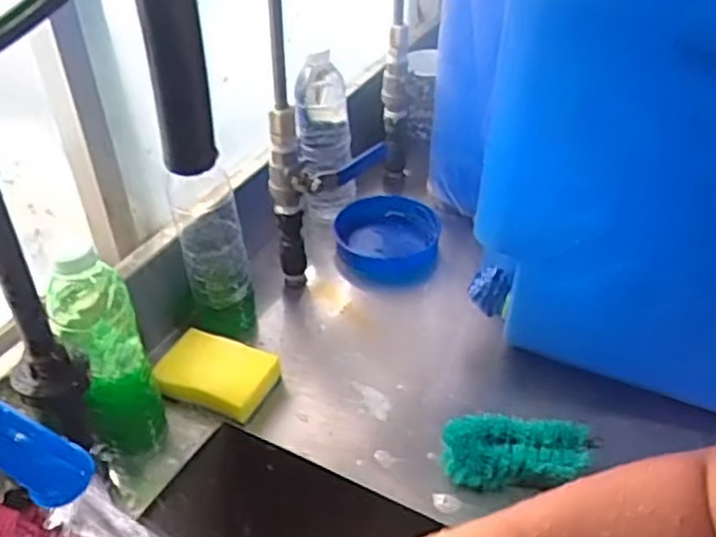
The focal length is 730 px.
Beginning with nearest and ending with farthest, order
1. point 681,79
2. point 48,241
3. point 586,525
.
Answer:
point 586,525 → point 681,79 → point 48,241

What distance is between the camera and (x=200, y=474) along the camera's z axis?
0.633m

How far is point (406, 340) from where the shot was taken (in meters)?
0.751

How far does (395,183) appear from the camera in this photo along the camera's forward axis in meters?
0.960

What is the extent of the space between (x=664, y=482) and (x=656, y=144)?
235 mm

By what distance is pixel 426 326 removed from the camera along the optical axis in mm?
776

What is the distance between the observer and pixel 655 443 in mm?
628

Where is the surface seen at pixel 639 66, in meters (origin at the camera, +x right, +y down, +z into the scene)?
(0.188, -0.134, 0.497)

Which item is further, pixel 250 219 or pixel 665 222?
pixel 250 219

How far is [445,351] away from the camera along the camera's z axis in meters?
0.746

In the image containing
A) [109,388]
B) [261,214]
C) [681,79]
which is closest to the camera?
[681,79]

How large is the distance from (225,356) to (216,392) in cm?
4.1

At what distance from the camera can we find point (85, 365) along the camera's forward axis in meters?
0.527

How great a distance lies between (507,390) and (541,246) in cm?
14.7

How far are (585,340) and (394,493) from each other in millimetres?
212

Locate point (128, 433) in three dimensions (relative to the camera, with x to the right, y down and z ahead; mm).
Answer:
(-198, 143, 619)

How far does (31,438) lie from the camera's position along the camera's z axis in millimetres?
218

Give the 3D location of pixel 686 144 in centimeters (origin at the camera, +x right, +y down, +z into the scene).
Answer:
(22.0, -8.3, 49.4)

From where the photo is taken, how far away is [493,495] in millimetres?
590

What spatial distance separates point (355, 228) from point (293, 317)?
153 mm

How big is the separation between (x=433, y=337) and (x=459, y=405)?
12.0cm

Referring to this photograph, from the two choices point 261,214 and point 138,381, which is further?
point 261,214

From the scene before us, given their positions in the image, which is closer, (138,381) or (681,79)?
(681,79)
